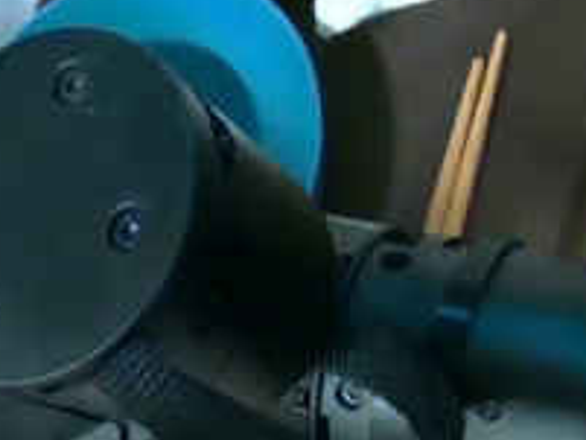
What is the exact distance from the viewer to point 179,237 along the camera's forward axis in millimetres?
132

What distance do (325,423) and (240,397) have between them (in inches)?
1.29

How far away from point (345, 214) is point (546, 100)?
0.299 ft

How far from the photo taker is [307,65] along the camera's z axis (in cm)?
41.1

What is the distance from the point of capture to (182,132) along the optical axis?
0.14 m

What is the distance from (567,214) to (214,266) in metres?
0.28

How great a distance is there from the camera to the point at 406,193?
16.82 inches

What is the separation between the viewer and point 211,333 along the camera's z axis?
147 mm

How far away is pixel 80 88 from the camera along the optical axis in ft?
0.48

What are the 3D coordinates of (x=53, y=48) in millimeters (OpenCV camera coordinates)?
(-38, -28, 150)

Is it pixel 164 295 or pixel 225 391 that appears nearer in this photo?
pixel 164 295

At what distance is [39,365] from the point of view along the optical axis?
0.13 meters

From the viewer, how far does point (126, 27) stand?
47.3 cm

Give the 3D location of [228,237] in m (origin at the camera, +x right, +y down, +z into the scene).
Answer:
(-0.010, 0.003, 0.144)

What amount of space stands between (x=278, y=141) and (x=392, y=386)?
0.27 meters

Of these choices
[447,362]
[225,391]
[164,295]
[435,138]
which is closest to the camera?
[164,295]

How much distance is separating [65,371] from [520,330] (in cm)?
8.3

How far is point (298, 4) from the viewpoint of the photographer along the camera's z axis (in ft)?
1.56

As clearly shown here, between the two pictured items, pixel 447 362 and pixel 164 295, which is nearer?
pixel 164 295

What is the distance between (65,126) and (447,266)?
0.08m

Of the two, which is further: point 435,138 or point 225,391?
point 435,138

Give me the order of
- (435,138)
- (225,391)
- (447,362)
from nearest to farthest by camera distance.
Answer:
(225,391), (447,362), (435,138)

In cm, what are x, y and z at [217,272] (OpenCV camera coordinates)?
(-1.2, 0.8, 14.2)
